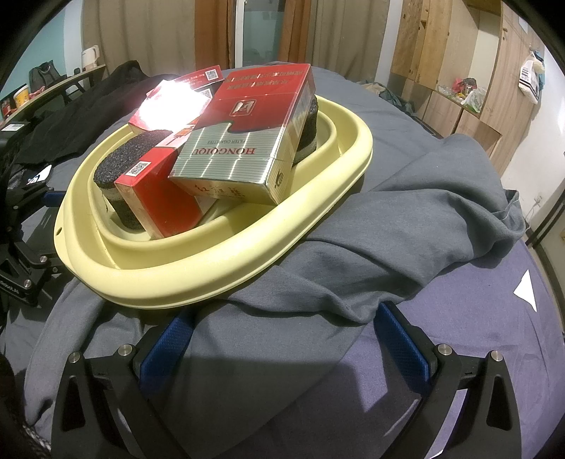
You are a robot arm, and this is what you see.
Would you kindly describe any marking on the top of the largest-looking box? It has the lettering "HONGQIQI" or something similar printed on it.
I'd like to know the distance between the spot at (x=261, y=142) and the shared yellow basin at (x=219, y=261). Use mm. roughly 52 mm
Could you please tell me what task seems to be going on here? Sorting or handling items in a basin
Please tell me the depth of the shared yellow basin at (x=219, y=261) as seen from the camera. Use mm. 76 mm from the camera.
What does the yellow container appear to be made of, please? Smooth plastic
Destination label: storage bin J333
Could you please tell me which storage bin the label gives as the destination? The label gives storage bin J333 as the destination.
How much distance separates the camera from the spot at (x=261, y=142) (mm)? The camera is 86 mm from the spot at (x=261, y=142).
